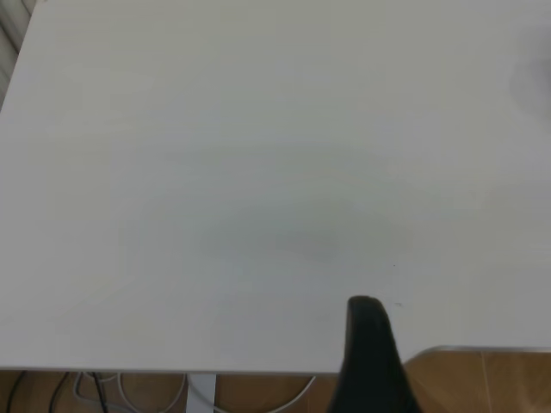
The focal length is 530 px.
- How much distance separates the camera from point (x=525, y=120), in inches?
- Approx. 22.3in.
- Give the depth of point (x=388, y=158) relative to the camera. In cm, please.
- Approx. 55.1cm.
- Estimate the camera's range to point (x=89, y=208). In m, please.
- Approx. 0.532m.
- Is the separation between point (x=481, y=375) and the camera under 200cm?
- Yes.
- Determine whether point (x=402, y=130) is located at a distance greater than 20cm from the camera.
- Yes.
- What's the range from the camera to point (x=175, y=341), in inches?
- Approx. 18.5in.
